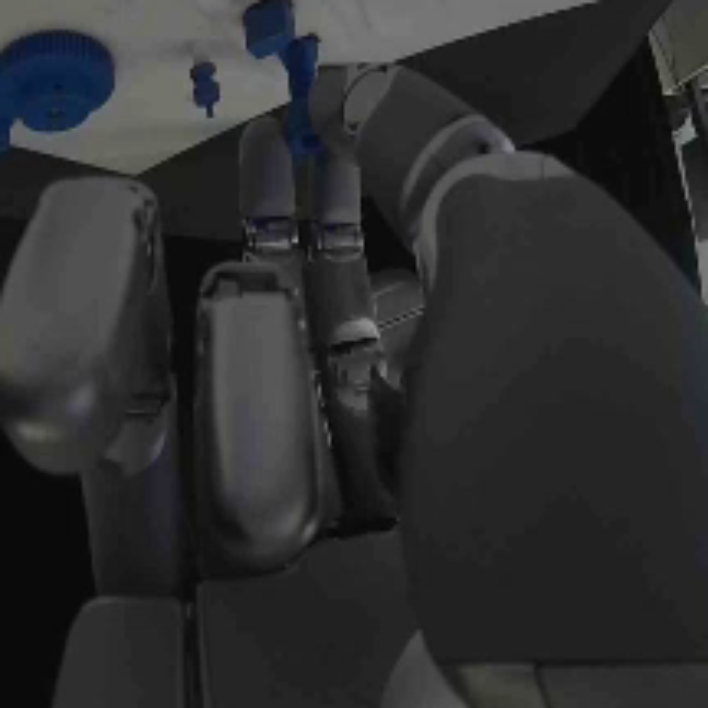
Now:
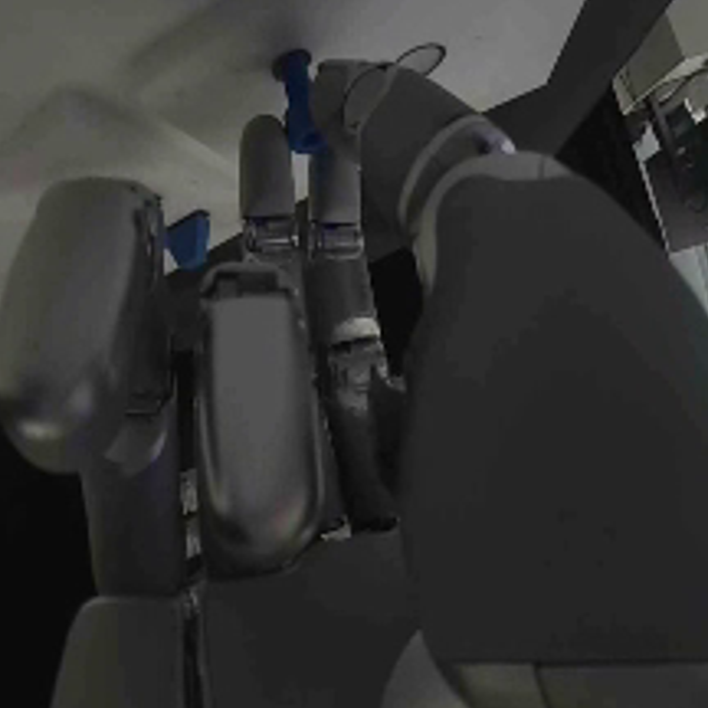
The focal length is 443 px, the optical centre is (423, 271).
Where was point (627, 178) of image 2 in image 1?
[663, 155]
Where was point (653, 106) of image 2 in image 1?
[695, 92]
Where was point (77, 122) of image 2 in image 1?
out of view
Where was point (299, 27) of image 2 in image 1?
out of view
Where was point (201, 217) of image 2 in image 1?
[315, 40]
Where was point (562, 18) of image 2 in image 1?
out of view
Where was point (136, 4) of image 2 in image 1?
out of view
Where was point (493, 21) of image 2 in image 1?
out of view
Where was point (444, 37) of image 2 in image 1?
out of view
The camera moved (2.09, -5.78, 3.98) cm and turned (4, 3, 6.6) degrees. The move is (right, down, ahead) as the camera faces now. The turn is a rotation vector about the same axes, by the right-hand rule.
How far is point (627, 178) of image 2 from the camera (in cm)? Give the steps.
Same point in image 1: (663, 155)
Lens distortion: too large to triangulate
Depth by eye ≈ 142.0 cm
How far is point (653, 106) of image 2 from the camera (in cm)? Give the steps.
Same point in image 1: (695, 92)
Lens distortion: too large to triangulate
Depth by eye ≈ 147.6 cm
